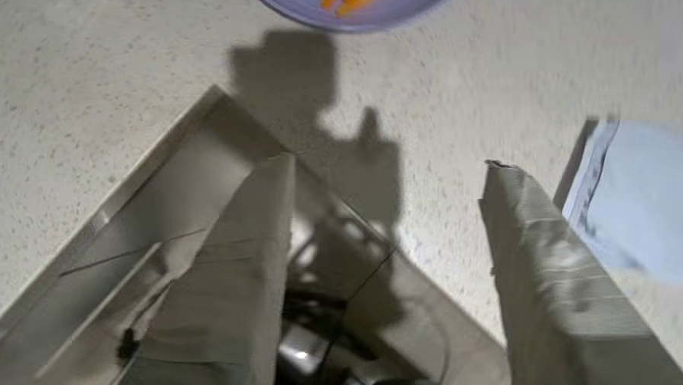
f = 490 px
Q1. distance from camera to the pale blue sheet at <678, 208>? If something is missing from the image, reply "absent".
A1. 368 mm

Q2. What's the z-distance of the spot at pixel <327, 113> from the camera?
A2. 355 mm

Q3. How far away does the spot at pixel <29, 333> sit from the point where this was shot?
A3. 345 mm

